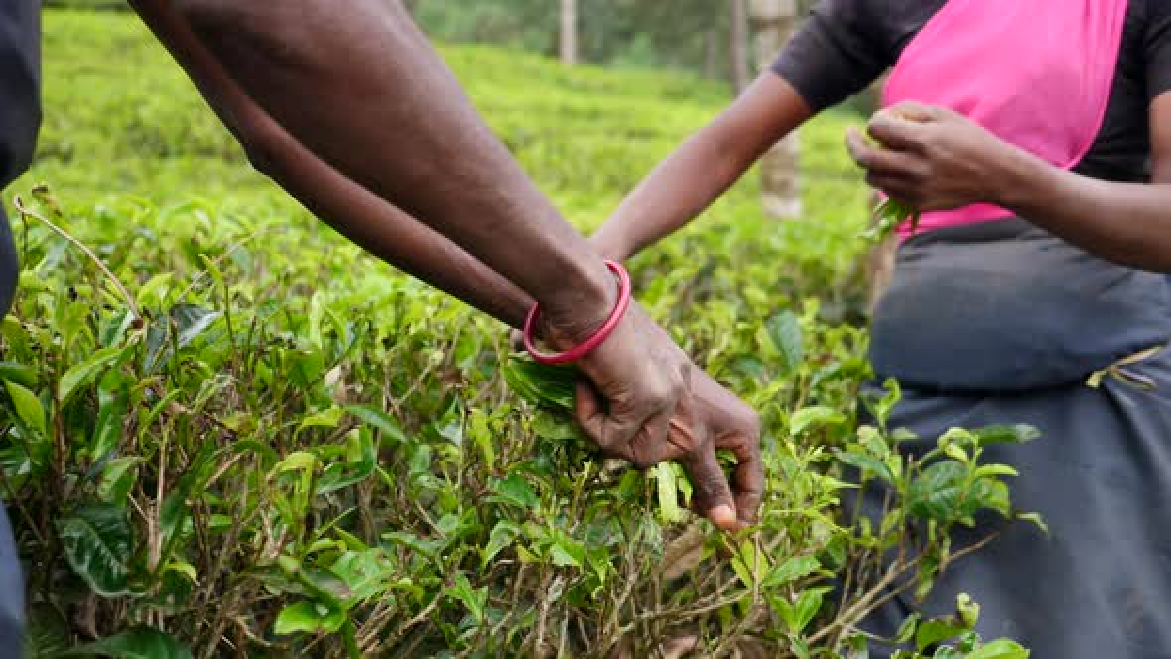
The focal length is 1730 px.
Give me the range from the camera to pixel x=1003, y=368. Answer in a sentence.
The camera is 1.39 meters from pixel x=1003, y=368.

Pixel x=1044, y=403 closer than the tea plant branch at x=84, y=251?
no

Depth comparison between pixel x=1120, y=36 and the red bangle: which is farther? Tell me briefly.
pixel x=1120, y=36

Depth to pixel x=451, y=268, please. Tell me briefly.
Roughly 1.12 meters.

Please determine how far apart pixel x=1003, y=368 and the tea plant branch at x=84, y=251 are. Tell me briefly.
About 0.73 meters apart.

